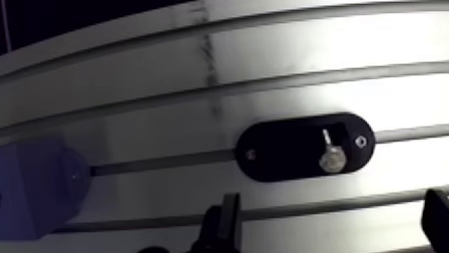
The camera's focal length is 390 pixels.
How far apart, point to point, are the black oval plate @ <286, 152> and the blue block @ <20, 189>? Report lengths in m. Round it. 0.20 m
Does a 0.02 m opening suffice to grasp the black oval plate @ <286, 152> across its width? Nope
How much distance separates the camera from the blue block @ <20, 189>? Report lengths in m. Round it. 0.24 m
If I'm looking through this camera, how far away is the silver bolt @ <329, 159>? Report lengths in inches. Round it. 9 in
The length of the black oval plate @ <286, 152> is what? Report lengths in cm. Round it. 11 cm
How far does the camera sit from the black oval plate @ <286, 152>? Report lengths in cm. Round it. 28 cm
